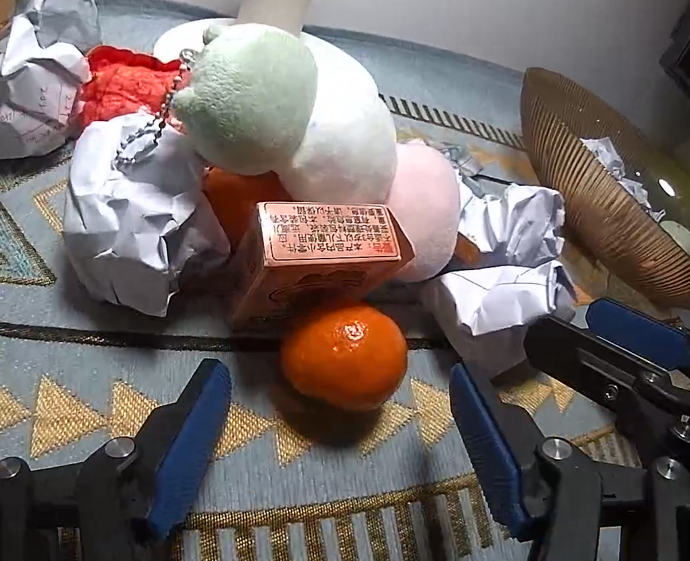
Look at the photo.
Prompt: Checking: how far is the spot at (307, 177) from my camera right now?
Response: The spot at (307, 177) sits about 4.6 in away.

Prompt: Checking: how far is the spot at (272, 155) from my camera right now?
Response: The spot at (272, 155) sits about 4.3 in away.

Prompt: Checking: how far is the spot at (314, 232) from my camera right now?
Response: The spot at (314, 232) sits about 4.2 in away.

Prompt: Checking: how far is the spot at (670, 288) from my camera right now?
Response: The spot at (670, 288) sits about 7.9 in away.

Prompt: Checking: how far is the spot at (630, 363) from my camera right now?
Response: The spot at (630, 363) sits about 4.0 in away.

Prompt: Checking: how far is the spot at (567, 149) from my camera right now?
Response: The spot at (567, 149) sits about 8.4 in away.

